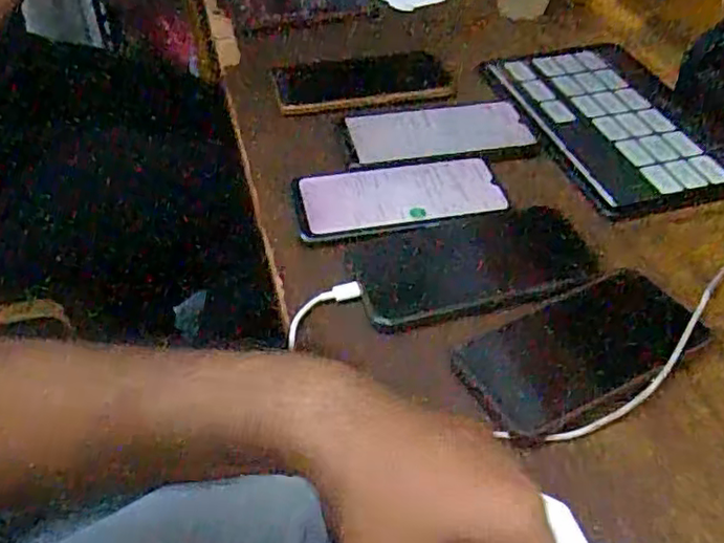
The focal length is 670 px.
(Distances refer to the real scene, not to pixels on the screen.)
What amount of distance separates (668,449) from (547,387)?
7.5cm

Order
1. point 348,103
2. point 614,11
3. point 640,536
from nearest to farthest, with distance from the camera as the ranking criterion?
point 640,536 → point 348,103 → point 614,11

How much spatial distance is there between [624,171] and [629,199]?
3.3 cm

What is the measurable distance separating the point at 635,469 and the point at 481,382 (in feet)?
0.319

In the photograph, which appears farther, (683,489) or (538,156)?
(538,156)

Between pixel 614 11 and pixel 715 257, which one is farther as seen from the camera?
pixel 614 11

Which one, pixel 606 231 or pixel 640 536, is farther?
pixel 606 231

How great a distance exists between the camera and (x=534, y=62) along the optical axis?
0.682 m

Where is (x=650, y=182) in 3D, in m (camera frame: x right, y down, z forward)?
(0.240, -0.074, 0.559)

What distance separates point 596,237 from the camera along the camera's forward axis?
0.508 m

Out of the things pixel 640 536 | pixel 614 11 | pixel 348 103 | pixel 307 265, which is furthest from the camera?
pixel 614 11

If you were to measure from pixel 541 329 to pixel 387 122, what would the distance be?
26.6 centimetres

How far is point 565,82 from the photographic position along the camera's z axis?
2.159 feet

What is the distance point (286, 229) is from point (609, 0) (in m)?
0.554

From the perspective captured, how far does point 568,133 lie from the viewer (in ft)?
1.981

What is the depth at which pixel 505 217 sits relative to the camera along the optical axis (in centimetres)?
50.8

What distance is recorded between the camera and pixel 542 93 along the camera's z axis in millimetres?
659

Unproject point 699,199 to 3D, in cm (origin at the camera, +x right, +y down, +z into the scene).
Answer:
(27.7, -5.9, 55.1)

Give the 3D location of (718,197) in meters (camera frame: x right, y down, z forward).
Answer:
(0.293, -0.061, 0.551)

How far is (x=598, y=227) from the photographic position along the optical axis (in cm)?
51.6

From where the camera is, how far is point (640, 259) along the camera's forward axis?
0.489m

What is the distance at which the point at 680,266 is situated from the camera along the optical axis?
491 millimetres

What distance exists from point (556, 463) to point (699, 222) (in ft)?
0.872
